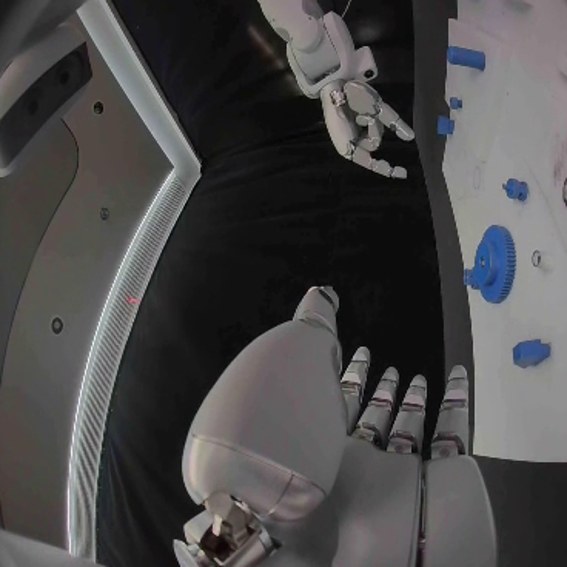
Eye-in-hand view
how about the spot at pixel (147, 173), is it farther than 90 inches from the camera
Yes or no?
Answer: No.
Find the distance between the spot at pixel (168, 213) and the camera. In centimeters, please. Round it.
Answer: 136 centimeters.
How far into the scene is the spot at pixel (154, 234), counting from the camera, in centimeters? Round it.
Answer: 128 centimeters.
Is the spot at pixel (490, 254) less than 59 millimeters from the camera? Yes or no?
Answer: No.
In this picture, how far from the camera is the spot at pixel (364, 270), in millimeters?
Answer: 658 millimeters.
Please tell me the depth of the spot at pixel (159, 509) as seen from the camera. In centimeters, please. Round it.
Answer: 59 centimeters.
